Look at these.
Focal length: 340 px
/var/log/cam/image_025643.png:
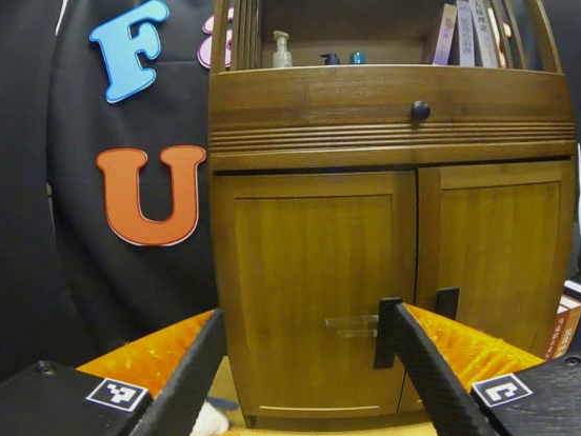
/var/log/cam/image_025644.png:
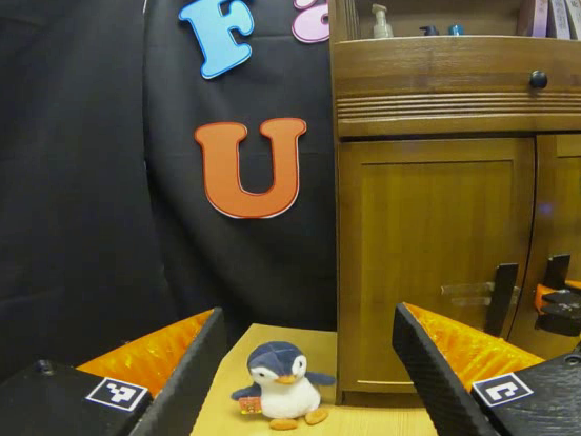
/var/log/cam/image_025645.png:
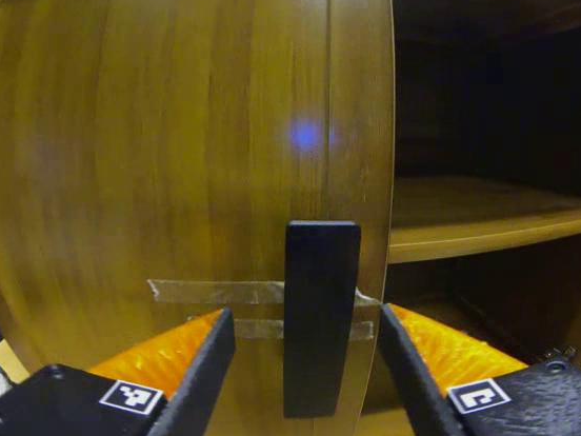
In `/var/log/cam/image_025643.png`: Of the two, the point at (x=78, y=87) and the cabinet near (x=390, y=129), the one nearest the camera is the cabinet near (x=390, y=129).
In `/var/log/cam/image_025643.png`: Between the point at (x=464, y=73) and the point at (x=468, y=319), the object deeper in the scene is the point at (x=468, y=319).
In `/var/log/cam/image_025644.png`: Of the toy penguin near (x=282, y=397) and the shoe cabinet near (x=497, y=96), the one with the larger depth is the toy penguin.
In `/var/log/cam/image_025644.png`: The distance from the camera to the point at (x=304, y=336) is 85.2 cm.
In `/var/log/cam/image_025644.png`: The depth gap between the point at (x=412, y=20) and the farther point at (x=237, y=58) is 16.1 cm.
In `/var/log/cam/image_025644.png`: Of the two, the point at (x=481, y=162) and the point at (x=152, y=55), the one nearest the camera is the point at (x=481, y=162).
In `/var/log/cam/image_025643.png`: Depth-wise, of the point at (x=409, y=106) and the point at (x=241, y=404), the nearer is the point at (x=409, y=106).
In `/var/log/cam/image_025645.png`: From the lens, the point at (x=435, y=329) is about 11.2 cm away.
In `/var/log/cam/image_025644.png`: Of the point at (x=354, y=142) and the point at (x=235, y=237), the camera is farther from the point at (x=235, y=237).
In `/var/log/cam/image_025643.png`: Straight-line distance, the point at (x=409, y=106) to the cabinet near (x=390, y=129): 4.4 cm.
